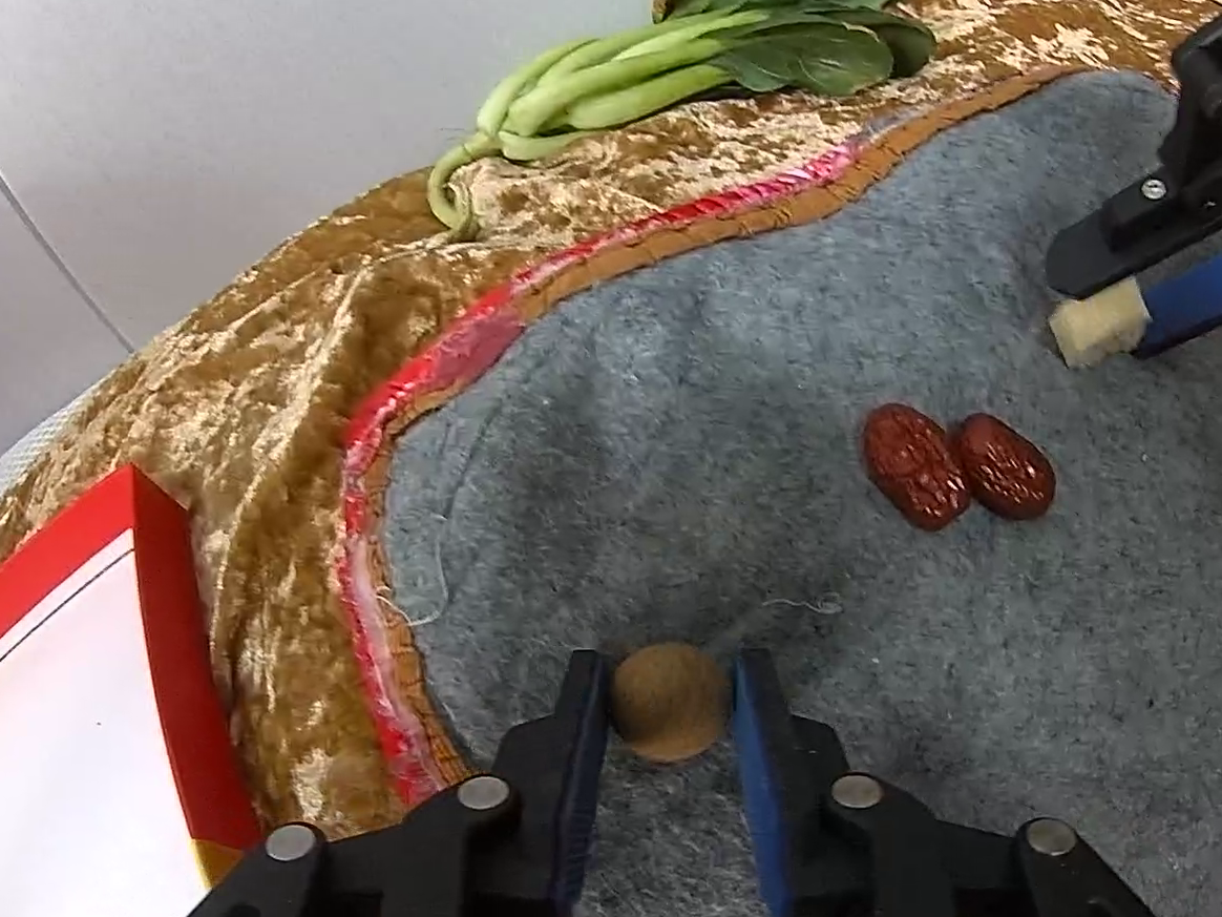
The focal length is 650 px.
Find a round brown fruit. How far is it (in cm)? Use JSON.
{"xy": [670, 703], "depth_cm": 11.0}
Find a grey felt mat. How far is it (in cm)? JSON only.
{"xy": [1171, 653], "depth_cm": 10.9}
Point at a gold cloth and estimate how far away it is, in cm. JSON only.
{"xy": [279, 380], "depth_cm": 18.0}
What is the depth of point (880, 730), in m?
0.12
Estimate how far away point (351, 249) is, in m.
0.22
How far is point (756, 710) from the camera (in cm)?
9.8
